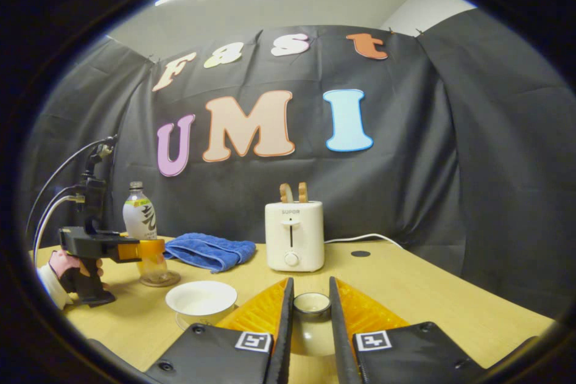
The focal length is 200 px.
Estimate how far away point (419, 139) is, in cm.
61.1
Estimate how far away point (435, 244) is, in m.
0.619
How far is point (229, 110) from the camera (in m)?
0.684
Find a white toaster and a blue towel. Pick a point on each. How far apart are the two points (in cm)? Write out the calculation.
White toaster: at (292, 218), depth ~ 41.3 cm
Blue towel: at (214, 253), depth ~ 43.1 cm
Offset in the image plane ~ 23.1 cm
Depth offset = 43.1 - 41.3 = 1.8 cm
Distance = sqrt(offset in the image plane**2 + depth offset**2) = sqrt(23.1**2 + 1.8**2) = 23.2 cm
